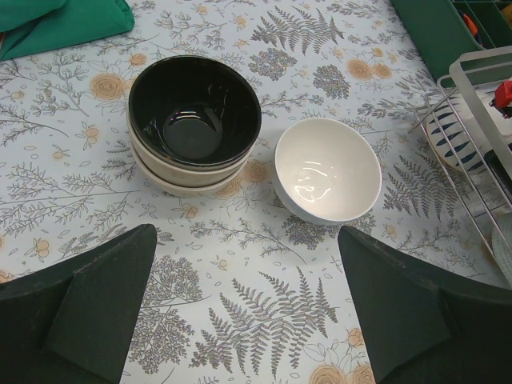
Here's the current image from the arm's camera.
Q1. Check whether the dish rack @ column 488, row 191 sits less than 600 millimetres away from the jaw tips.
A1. Yes

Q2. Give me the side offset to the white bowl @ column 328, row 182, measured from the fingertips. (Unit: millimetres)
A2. 91 millimetres to the right

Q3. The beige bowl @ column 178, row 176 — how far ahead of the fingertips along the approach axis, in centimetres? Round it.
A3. 10 centimetres

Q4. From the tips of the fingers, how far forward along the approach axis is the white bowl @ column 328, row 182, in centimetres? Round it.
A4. 16 centimetres

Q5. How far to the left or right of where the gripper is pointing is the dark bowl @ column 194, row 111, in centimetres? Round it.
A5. 5 centimetres to the left

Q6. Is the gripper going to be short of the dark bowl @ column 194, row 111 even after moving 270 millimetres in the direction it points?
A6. No

